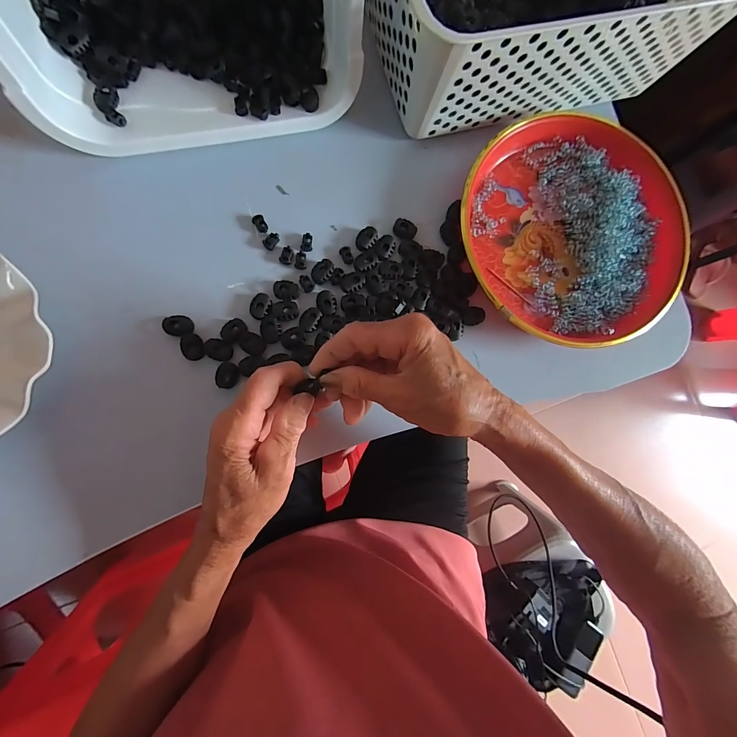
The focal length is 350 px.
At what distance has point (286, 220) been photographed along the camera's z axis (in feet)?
1.033

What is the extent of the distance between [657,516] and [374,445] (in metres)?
0.311

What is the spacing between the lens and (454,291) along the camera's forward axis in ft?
1.069

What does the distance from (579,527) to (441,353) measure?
0.578 ft

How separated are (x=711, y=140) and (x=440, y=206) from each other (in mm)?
1455

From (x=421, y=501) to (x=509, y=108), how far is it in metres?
0.425

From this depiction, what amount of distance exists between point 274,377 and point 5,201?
0.833 feet

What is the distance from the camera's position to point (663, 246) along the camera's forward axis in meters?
0.347

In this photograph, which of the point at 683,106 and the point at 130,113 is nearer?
the point at 130,113

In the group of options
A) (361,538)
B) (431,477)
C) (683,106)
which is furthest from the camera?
(683,106)

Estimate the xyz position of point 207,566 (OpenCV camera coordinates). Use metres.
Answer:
(-0.107, 0.132, 0.234)

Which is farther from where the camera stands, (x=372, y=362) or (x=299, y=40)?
(x=299, y=40)

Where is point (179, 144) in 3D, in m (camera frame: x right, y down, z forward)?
(-0.160, -0.190, 0.299)

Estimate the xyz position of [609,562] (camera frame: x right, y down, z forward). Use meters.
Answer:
(0.176, 0.142, 0.257)

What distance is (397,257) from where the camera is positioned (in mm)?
325

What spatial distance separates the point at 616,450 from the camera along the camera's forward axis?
1.611 meters

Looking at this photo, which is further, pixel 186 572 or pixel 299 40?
pixel 299 40

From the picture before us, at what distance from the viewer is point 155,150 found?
11.56 inches

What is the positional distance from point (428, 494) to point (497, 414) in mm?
250

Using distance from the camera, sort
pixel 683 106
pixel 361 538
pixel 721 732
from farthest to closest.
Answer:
pixel 683 106
pixel 361 538
pixel 721 732

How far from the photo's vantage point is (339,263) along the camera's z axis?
317 mm

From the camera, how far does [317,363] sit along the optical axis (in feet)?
0.801

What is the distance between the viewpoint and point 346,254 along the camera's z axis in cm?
31.7
